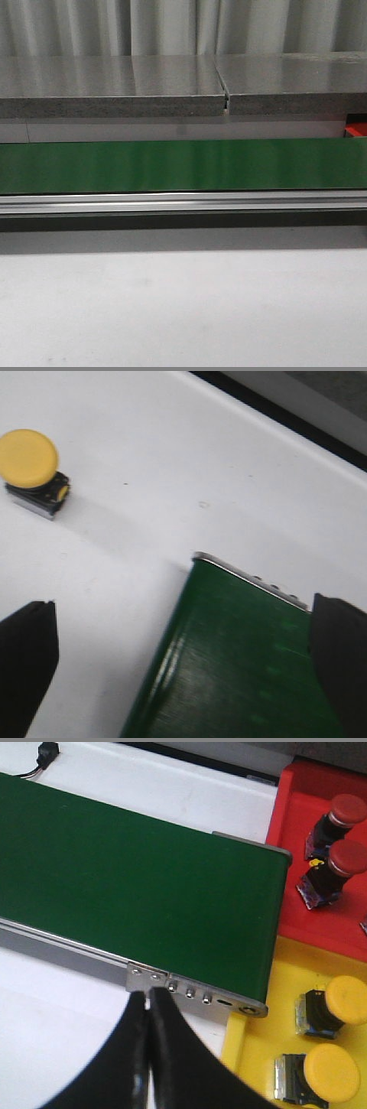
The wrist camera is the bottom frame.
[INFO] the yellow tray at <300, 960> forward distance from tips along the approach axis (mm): 235
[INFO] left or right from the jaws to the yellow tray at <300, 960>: right
